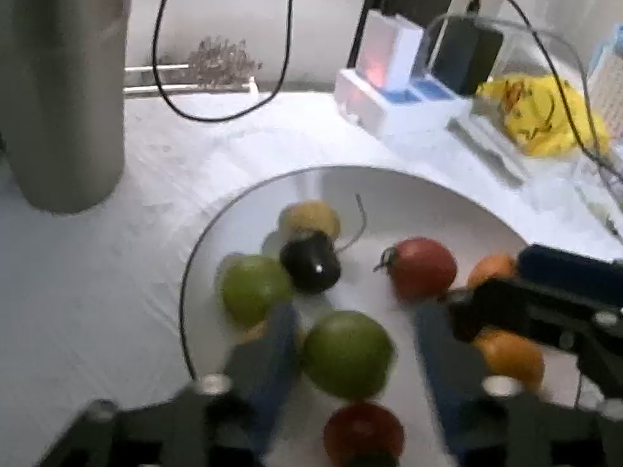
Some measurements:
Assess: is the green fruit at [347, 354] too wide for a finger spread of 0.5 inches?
Yes.
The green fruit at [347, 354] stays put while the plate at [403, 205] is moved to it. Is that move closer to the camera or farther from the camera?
Closer.
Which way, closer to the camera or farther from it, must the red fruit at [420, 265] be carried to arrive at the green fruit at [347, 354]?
Closer.
